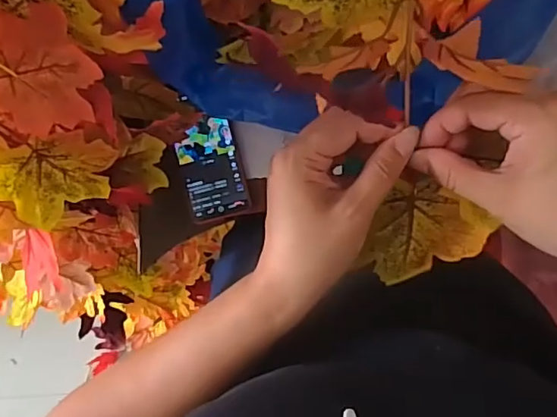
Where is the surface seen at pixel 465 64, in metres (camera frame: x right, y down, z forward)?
(0.109, -0.084, 0.308)

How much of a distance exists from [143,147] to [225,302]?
0.279 metres

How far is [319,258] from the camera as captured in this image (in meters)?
0.304

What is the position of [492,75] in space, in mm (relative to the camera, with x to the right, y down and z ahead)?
(122, -76, 301)

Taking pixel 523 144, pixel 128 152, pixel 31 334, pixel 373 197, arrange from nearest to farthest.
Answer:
pixel 523 144 < pixel 373 197 < pixel 128 152 < pixel 31 334

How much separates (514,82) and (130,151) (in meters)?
0.387

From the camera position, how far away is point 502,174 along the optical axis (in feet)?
0.956

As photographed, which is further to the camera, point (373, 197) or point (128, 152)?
point (128, 152)

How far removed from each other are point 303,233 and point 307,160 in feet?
0.137

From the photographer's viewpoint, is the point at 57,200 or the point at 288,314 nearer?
the point at 288,314

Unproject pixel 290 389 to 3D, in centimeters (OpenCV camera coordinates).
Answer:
(0.6, 9.0, 26.2)

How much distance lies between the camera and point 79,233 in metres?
0.564

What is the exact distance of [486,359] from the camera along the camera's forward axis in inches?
10.89

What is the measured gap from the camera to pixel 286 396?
255mm

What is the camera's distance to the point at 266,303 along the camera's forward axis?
0.312 meters

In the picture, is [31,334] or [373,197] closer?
[373,197]

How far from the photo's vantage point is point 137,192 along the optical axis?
1.876ft

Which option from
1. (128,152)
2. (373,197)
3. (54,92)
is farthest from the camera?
(128,152)

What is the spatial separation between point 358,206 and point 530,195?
0.091 m

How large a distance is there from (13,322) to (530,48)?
0.644m

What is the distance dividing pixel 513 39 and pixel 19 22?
403 mm

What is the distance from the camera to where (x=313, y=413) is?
0.777 feet

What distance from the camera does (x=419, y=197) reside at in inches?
13.41
